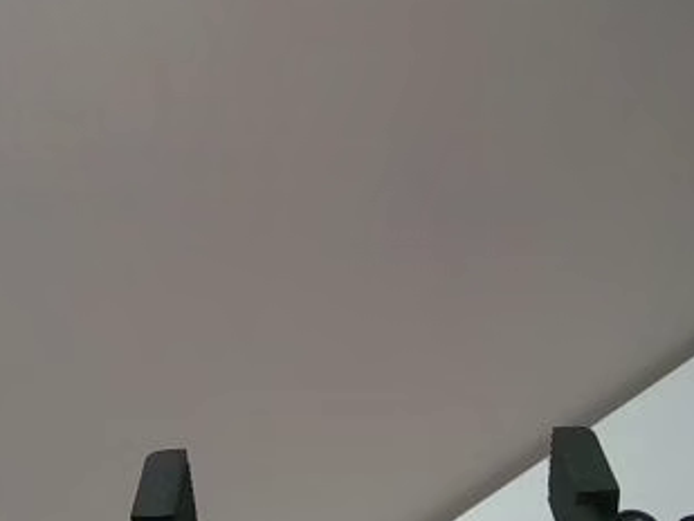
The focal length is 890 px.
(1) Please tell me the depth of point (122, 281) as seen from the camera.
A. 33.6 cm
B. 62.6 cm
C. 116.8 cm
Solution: A
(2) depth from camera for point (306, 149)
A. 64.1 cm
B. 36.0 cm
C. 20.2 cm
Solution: B
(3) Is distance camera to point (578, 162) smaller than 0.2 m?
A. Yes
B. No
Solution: B
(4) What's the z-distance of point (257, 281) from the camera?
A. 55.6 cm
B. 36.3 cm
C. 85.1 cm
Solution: B
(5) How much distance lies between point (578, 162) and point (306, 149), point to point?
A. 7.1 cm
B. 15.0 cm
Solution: B
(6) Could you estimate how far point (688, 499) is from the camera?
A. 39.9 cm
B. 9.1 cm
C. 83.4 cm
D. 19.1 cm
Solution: A
